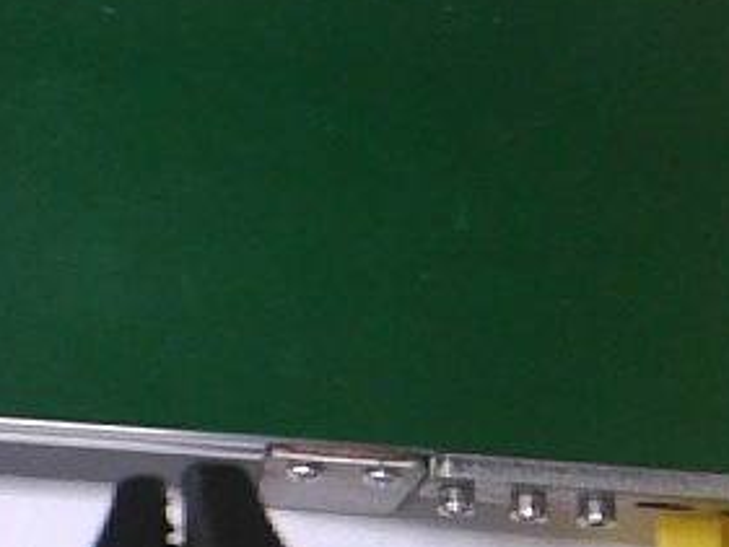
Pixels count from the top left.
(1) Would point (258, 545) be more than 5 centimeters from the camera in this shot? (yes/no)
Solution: Yes.
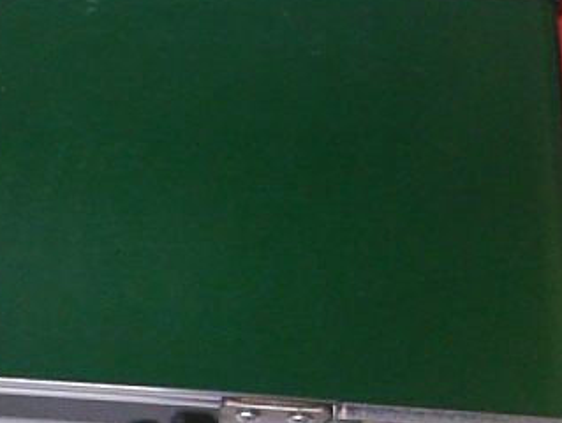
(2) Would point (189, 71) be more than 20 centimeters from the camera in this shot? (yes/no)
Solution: Yes.
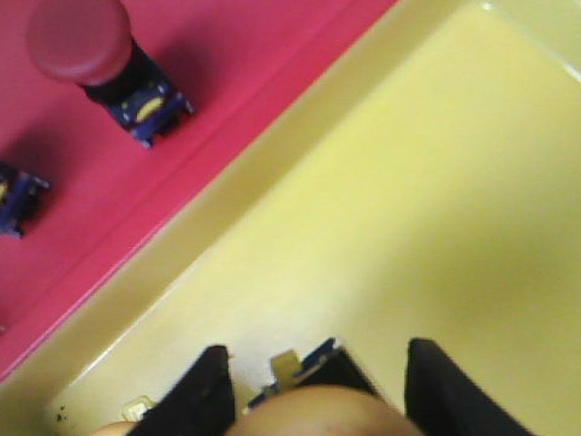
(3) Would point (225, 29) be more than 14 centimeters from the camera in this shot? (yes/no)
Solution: Yes.
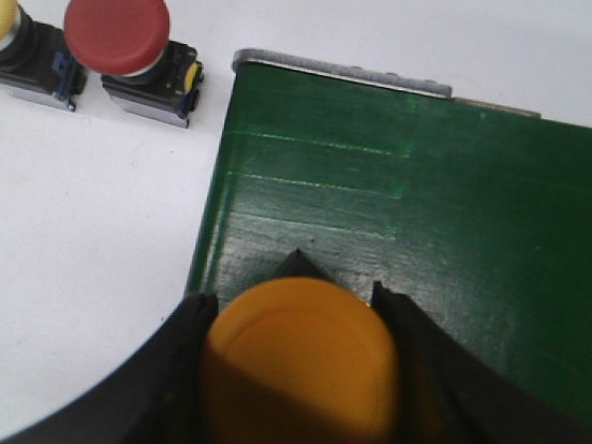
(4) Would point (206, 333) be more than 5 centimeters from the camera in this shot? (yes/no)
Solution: Yes.
